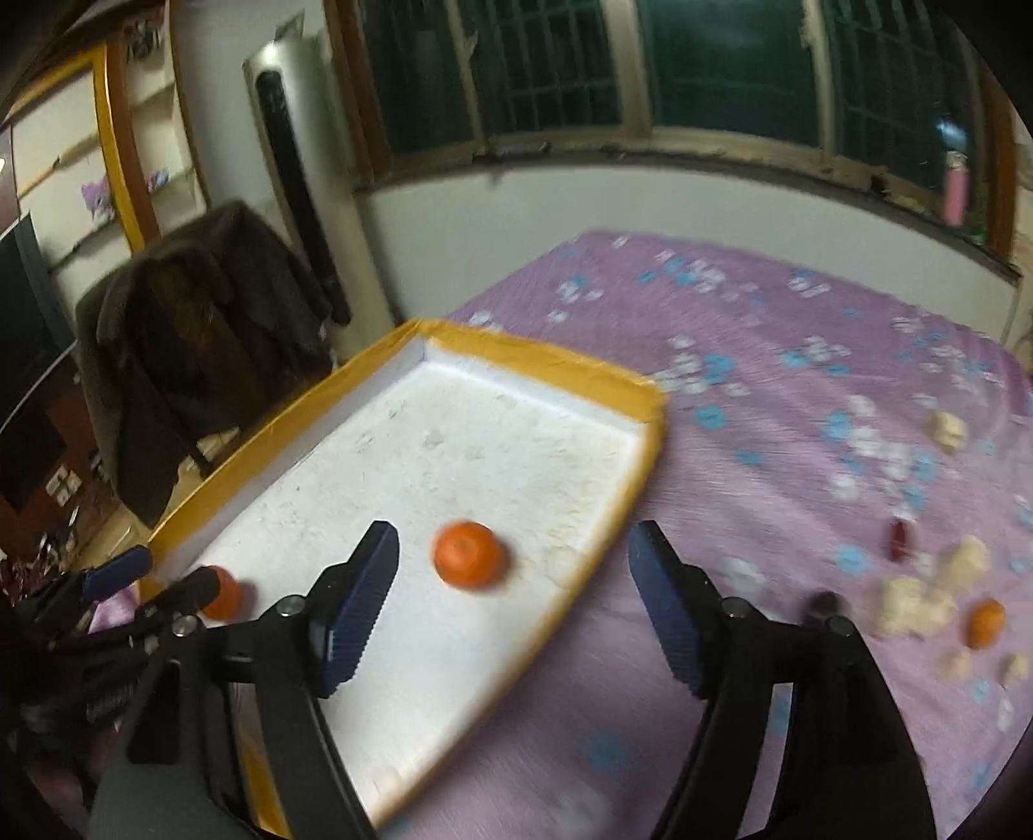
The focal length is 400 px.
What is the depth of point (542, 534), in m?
0.208
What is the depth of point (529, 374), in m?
0.285
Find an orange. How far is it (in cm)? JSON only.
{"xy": [468, 552], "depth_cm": 17.8}
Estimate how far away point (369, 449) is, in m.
0.270
